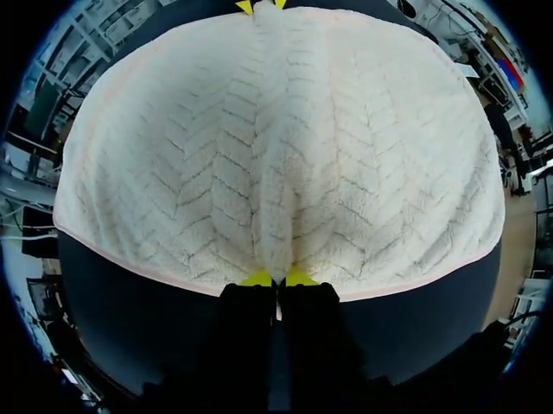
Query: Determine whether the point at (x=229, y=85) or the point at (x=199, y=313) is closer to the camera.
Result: The point at (x=199, y=313).
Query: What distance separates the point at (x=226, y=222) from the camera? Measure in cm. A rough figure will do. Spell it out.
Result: Eleven centimetres.
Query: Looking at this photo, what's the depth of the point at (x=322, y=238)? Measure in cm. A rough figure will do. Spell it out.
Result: Ten centimetres.
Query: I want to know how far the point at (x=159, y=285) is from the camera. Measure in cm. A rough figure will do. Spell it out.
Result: Eleven centimetres.
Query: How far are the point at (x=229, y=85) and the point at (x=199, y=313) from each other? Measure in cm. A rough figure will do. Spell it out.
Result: Eighteen centimetres.
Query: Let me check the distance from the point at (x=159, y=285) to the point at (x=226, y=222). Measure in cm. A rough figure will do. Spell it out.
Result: Eight centimetres.
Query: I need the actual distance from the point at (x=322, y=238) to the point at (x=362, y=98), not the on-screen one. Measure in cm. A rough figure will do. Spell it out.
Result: Eleven centimetres.
